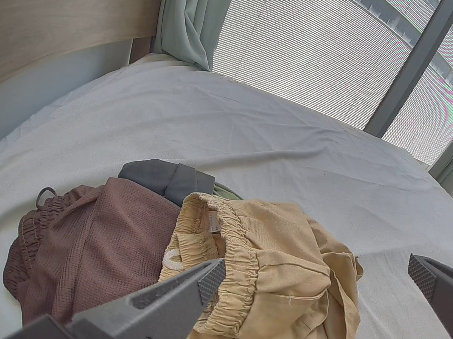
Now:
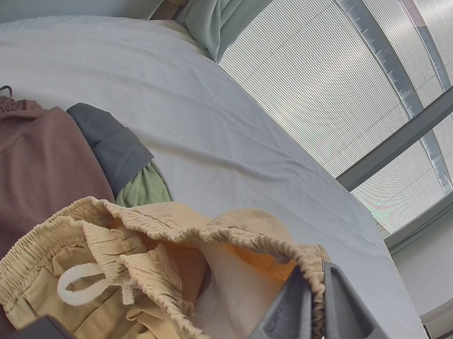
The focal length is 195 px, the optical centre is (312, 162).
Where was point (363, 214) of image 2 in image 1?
[401, 155]
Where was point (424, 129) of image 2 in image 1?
[429, 54]
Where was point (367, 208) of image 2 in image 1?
[402, 148]
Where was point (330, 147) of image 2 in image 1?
[343, 102]
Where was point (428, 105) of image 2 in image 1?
[425, 28]
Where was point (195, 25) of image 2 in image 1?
[175, 47]
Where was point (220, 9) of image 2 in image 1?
[191, 21]
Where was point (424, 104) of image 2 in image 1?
[418, 27]
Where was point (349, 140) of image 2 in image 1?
[363, 89]
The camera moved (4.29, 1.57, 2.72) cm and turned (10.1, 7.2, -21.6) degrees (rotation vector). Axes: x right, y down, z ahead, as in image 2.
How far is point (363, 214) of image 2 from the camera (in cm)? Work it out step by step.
In image 1: (401, 155)
Lens distortion: small
Without the rotation = (401, 155) rotated by (-10.1, -7.2, 21.6) degrees = (365, 216)
Shift in x = 365 - 363 = 2 px, too small to triangulate
Depth ≈ 138.5 cm
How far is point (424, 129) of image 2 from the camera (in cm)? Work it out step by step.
In image 1: (429, 54)
Lens distortion: too large to triangulate
Depth ≈ 137.1 cm
